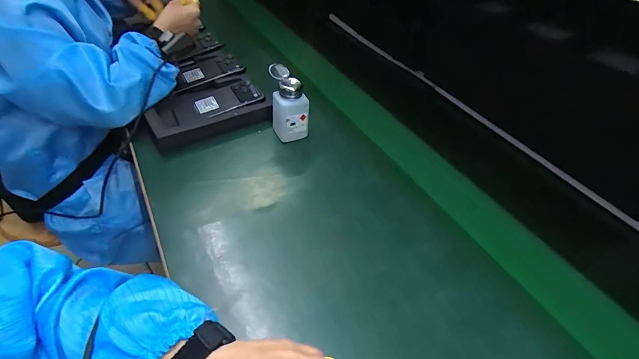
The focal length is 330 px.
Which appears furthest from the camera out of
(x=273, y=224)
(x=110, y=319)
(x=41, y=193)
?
(x=41, y=193)

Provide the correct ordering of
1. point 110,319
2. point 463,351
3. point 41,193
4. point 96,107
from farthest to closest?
1. point 41,193
2. point 96,107
3. point 463,351
4. point 110,319

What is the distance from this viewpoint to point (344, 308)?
385 millimetres

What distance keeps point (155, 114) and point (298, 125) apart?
253mm

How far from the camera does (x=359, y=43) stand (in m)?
1.249

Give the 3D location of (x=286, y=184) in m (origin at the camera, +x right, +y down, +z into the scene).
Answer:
(-0.052, 0.008, 0.512)

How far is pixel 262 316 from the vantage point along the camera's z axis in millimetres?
371

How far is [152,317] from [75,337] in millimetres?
64

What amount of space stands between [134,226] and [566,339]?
0.760 m

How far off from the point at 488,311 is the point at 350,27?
3.383 feet

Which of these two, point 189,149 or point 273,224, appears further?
point 189,149

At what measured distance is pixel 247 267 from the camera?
408mm

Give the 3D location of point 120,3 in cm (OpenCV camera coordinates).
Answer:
(-43.4, -38.6, 71.4)

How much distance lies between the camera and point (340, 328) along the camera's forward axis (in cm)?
36.9

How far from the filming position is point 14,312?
243mm

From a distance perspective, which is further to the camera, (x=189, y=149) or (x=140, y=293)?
(x=189, y=149)

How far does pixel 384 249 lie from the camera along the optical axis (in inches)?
17.23

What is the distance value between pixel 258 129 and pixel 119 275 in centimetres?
34.4

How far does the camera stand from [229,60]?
2.280 ft

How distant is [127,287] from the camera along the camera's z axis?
282mm

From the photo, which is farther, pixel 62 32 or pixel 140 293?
pixel 62 32

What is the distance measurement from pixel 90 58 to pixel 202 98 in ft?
0.568

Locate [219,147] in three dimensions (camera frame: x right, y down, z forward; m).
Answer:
(-0.170, -0.055, 0.554)
